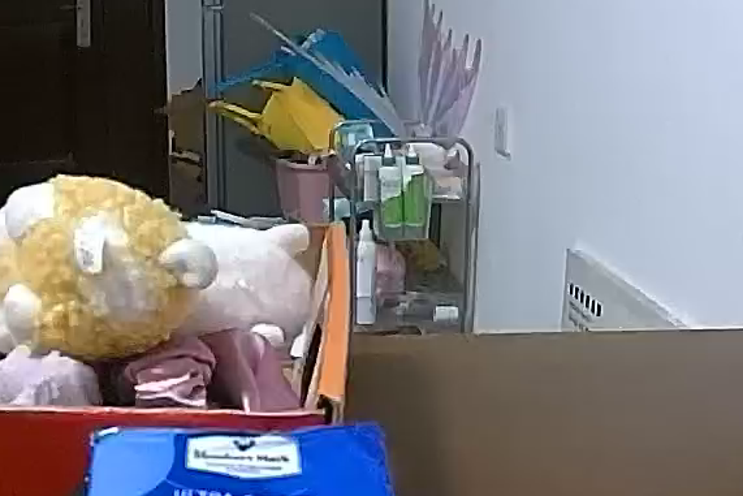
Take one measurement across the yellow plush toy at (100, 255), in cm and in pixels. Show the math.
Actual size ≈ 5.1 cm
Opposite edges: (99, 360), (101, 179)
Apparent size = √((101 - 99)² + (360 - 179)²) = 181 px
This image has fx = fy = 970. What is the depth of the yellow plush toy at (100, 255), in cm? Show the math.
Distance = focal length · actual size / apparent size = 970 · 5.1 / 181 = 27.3 cm
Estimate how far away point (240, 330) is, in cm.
31.5
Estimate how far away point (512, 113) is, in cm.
167.0
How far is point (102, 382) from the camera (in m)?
0.281
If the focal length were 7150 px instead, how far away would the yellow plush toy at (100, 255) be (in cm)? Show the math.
Distance = focal length · actual size / apparent size = 7150 · 5.1 / 181 = 201.5 cm
